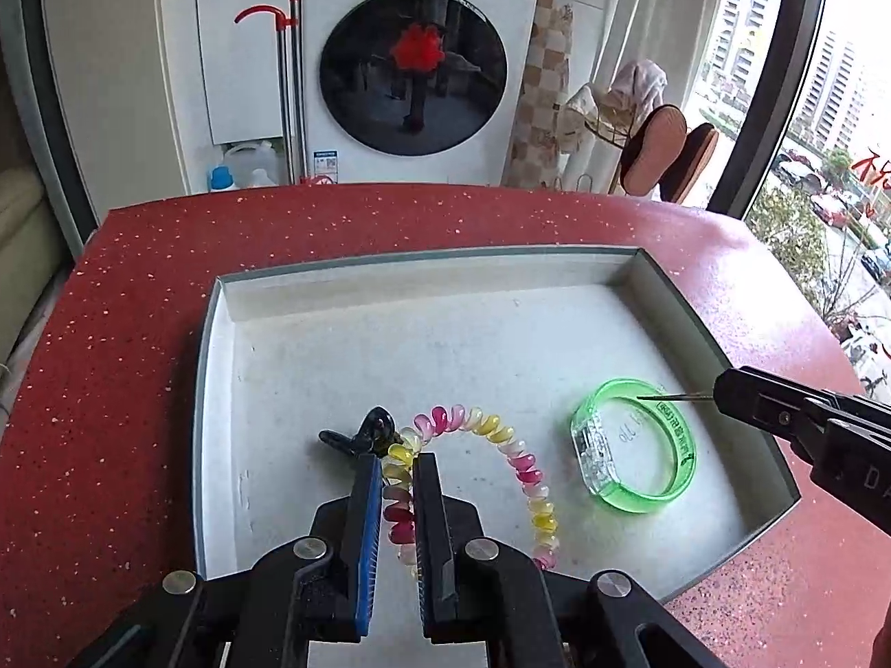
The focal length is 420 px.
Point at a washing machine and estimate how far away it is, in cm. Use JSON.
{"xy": [414, 18], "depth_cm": 80.0}
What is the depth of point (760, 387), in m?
0.118
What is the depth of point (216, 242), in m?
0.302
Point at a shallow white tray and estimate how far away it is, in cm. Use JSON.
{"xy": [517, 332], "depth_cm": 25.2}
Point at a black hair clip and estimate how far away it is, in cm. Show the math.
Position in the image: (376, 434)
Edges: (337, 450), (395, 425)
Size in the image = √((395 - 337)² + (450 - 425)²) = 63 px
Real size ≈ 2.9 cm
Distance from the camera = focal length × real size / size in the image = 420 × 2.9 / 63 = 19.3 cm
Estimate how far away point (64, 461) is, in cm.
17.9
